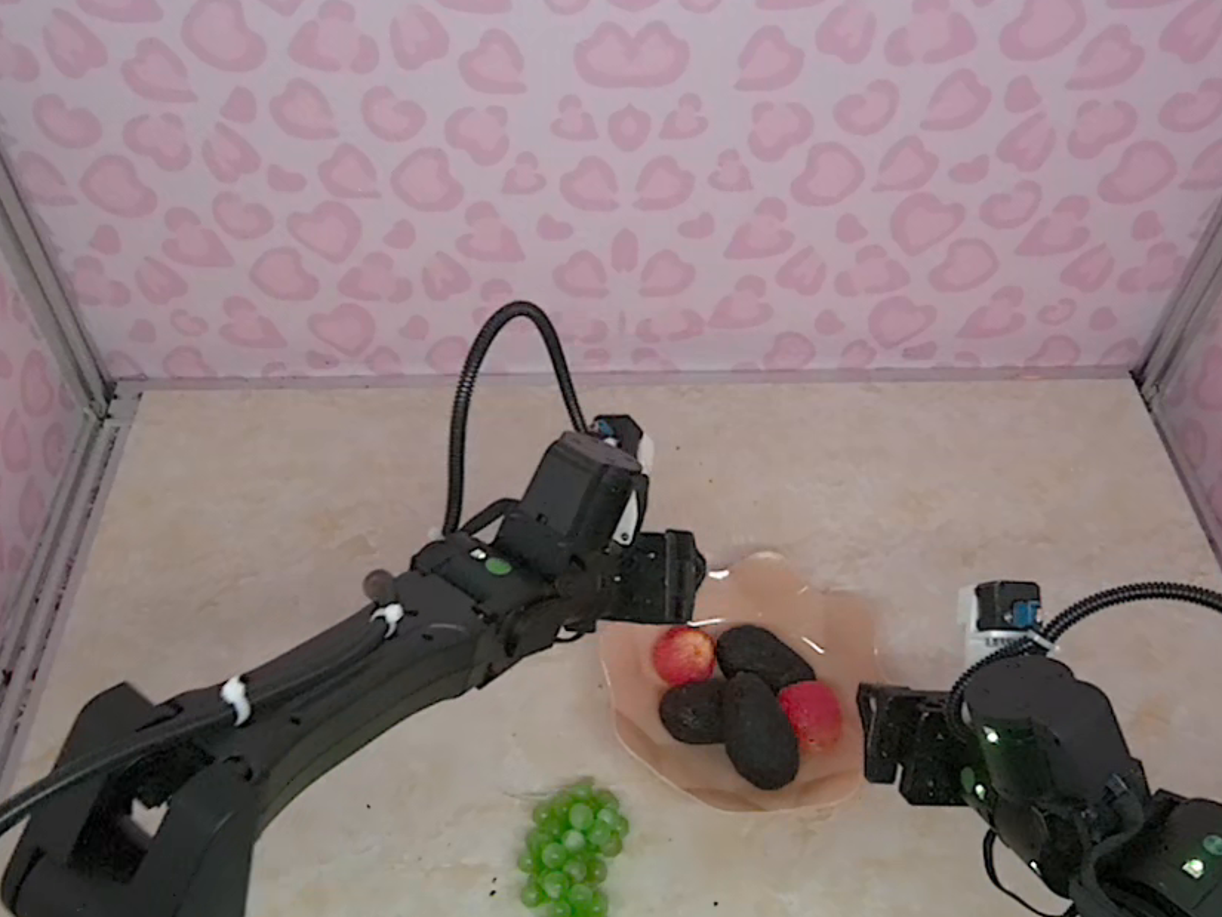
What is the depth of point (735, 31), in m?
0.974
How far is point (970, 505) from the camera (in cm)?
112.3
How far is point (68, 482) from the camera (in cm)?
121.3
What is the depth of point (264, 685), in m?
0.519
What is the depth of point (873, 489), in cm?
114.0
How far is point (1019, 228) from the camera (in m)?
1.119
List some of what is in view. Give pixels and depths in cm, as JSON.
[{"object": "red apple", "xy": [816, 717], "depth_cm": 90.0}, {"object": "dark avocado", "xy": [757, 732], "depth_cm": 87.8}, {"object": "dark avocado", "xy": [692, 711], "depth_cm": 91.6}]
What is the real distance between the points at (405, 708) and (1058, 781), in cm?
34.1
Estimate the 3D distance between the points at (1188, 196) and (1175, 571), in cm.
36.8
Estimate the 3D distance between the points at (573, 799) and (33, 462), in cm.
68.5
